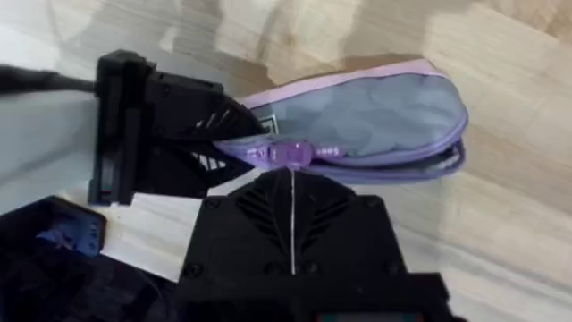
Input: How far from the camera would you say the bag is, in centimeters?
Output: ~24.8 cm.
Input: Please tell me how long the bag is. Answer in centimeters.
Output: ~18.0 cm.
